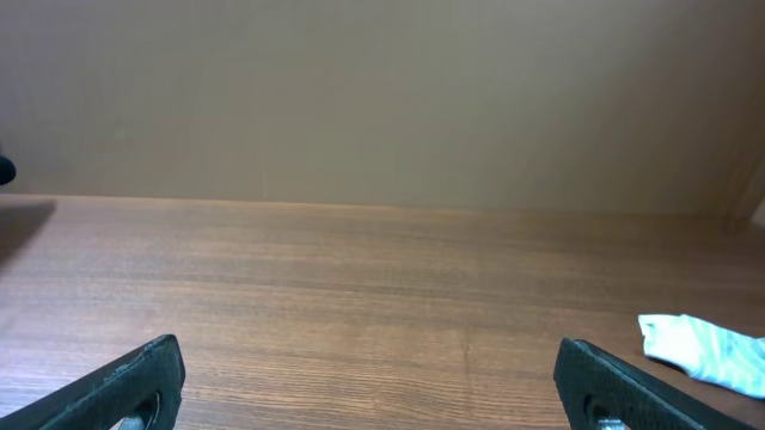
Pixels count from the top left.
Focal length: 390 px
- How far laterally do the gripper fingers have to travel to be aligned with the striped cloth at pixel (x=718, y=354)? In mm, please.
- Just about 289 mm right.
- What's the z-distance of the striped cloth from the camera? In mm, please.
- 328 mm or so.
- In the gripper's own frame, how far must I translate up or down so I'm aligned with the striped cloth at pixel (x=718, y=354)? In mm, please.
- You'd move 174 mm down.
